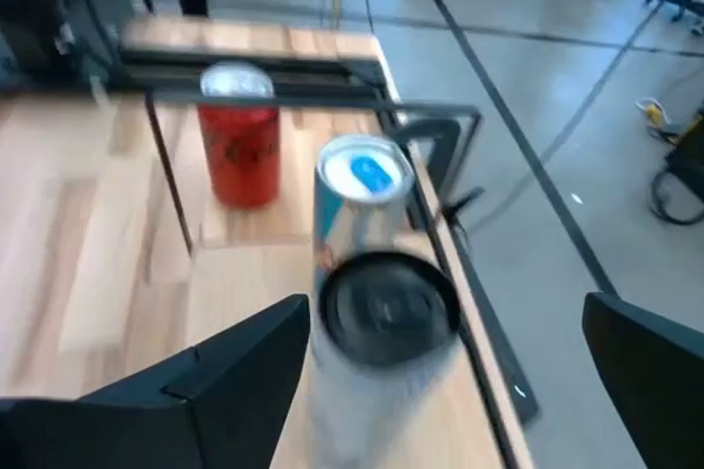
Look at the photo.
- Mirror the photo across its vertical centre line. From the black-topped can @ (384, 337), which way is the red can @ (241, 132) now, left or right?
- Right.
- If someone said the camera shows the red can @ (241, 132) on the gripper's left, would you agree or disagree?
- Agree.
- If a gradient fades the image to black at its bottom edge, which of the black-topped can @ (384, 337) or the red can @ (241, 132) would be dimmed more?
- The black-topped can.
